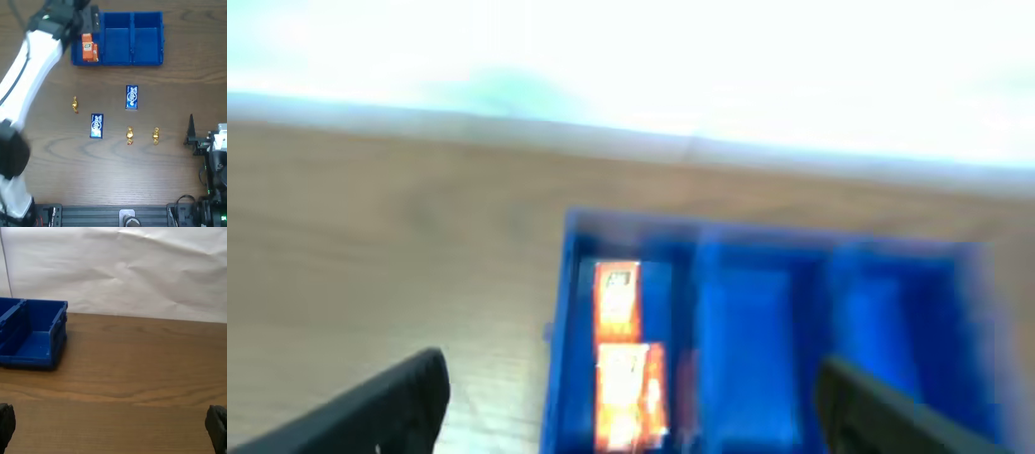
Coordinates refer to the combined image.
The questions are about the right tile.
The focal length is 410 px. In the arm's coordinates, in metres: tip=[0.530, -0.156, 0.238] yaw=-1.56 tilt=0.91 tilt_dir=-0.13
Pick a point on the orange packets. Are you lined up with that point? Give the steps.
Orange packets: at (616, 300)
Spot straight below the gripper: (585, 403)
Offset right in the picture ~ 0.019 m
Offset up in the picture ~ 0.075 m
Picture right, in the arm's axes = (cos(yaw), sin(yaw)) = (cos(-1.56), sin(-1.56)) = (0.011, -1.000)
Picture up, in the arm's axes = (-sin(yaw), cos(yaw)) = (1.000, 0.011)
Move = offset right * picture right + offset up * picture up = 0.019 * (0.011, -1.000) + 0.075 * (1.000, 0.011) = (0.075, -0.018) m
New position = tip + move = (0.530, -0.156) + (0.075, -0.018) = (0.605, -0.174) m
Length of the move = sqrt(0.075**2 + (-0.018)**2) = 0.077 m
Lined up (within 0.02 m)? 0.077 >= 0.02, so no
